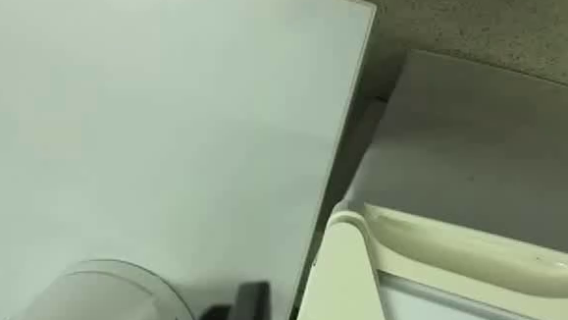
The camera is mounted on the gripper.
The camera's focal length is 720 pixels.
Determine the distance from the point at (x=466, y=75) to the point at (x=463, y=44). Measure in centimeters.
17.3 cm

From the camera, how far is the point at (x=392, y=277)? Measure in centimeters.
44.5 cm

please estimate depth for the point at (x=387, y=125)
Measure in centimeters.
68.6 cm

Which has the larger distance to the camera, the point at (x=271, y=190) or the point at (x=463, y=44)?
The point at (x=463, y=44)

